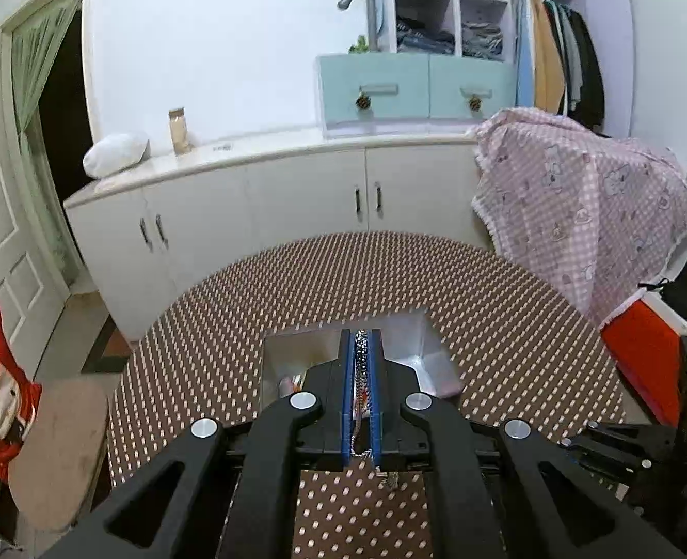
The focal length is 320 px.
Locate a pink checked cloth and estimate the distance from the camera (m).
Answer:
[581, 215], 0.624 m

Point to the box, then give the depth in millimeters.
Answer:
[426, 349], 275 millimeters

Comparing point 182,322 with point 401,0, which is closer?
point 182,322

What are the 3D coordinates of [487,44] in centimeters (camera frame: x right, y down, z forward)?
(54.0, -88.9, 87.9)

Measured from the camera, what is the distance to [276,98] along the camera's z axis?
1.190m

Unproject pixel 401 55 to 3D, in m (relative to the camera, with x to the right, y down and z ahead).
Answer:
(0.183, -0.733, 0.847)

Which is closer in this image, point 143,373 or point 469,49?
point 143,373

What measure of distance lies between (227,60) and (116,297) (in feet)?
3.605

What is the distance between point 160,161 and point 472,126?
121.1 cm

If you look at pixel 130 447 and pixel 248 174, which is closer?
pixel 130 447

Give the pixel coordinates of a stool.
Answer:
[60, 452]

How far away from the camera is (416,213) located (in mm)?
1073

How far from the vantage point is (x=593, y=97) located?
84.9 centimetres

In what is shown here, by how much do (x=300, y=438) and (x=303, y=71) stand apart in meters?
1.415

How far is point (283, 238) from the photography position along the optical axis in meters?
1.058

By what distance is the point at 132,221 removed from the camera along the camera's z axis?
36.57 inches

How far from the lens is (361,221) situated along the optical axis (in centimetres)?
106.3

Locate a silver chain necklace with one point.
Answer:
(362, 370)

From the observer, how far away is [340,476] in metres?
0.216

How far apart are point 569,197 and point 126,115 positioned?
176.8 cm

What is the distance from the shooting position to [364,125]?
980 mm
